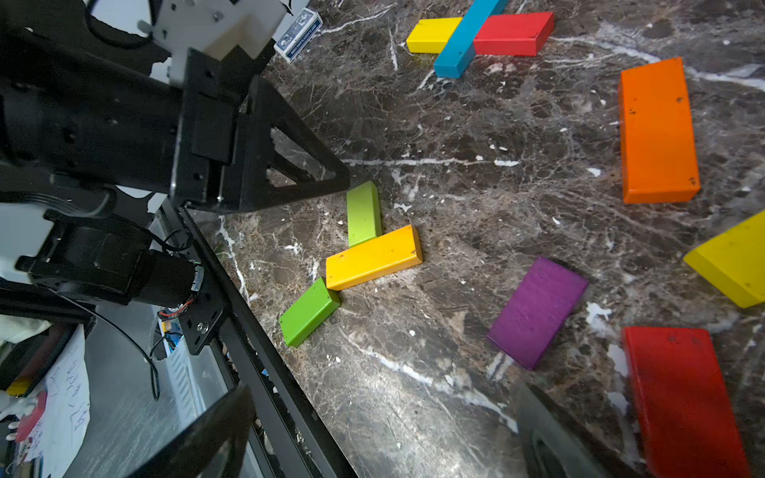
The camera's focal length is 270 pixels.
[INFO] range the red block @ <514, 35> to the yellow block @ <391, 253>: 21 centimetres
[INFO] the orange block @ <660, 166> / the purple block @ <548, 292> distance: 9 centimetres
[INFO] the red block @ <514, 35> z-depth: 24 centimetres
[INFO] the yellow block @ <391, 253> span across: 3 centimetres
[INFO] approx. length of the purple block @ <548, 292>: 6 centimetres
